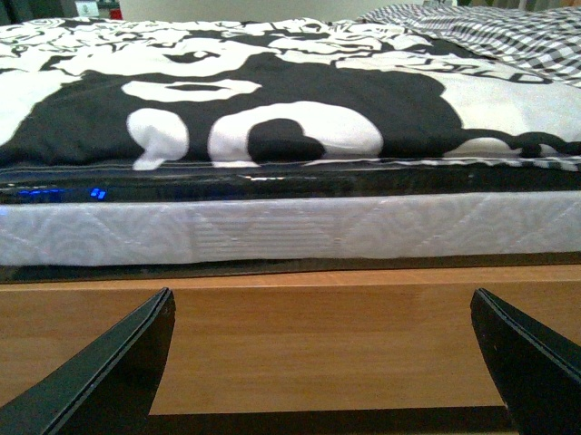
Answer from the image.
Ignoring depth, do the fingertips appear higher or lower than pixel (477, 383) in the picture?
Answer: higher
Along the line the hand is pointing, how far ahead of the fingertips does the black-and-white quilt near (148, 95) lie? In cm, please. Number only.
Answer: 22.6
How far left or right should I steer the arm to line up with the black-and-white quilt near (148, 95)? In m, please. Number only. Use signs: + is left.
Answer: +0.123
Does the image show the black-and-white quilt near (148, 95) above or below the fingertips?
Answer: above
